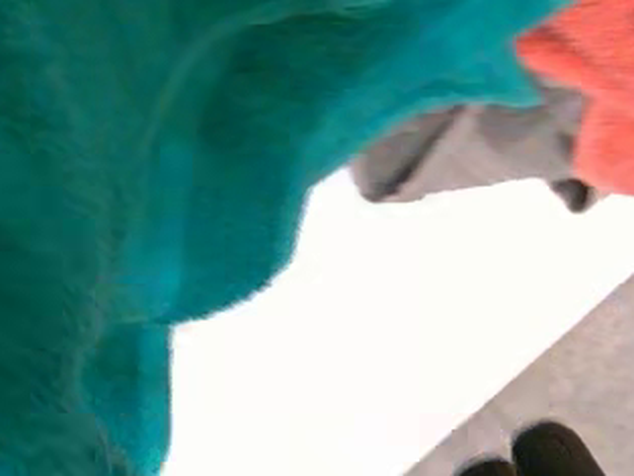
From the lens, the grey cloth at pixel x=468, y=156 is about 34.8 cm away.
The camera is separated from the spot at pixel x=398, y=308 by 51.6 cm.
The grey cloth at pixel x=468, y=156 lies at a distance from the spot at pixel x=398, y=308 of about 18.8 cm.
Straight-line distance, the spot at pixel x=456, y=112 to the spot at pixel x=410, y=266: 17.9 cm.
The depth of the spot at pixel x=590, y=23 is 24.9 cm.
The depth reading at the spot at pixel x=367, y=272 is 48.1 cm.
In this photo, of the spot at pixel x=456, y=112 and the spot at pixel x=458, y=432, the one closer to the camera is the spot at pixel x=456, y=112.
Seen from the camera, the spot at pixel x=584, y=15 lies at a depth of 24.8 cm.
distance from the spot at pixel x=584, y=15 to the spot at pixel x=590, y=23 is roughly 0.3 cm
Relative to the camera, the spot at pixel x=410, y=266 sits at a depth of 49.5 cm.
